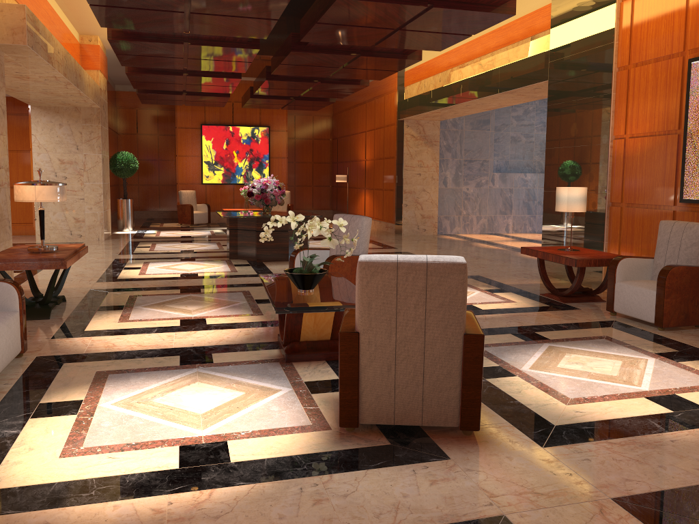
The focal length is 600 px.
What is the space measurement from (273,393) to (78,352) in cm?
180

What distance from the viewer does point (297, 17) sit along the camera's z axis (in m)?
10.7

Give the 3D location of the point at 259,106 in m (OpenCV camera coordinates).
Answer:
(-2.46, -3.58, 16.45)

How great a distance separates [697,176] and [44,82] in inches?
347

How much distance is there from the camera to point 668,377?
4.17 meters

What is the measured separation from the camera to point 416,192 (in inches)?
568

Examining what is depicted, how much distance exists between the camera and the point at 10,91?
1004 centimetres

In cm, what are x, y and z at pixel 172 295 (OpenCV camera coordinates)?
(-201, 66, 686)

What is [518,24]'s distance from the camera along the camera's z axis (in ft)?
30.6

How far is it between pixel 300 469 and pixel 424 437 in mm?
722

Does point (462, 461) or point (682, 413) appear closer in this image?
point (462, 461)

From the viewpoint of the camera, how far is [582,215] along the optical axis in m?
7.78

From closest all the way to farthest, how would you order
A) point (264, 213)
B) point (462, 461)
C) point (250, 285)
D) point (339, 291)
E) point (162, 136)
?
point (462, 461) < point (339, 291) < point (250, 285) < point (264, 213) < point (162, 136)

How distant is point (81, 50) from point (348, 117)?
844 centimetres

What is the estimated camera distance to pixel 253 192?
9.97m

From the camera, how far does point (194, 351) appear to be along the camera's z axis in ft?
15.3

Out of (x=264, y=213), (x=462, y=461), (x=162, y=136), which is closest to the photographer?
(x=462, y=461)

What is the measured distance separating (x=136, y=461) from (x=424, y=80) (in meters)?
11.3

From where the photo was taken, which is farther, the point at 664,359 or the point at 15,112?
the point at 15,112

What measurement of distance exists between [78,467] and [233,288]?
4.58 m

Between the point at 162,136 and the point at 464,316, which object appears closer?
the point at 464,316

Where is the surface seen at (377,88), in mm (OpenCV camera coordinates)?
(733, -3967, 16048)

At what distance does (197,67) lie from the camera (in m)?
10.7
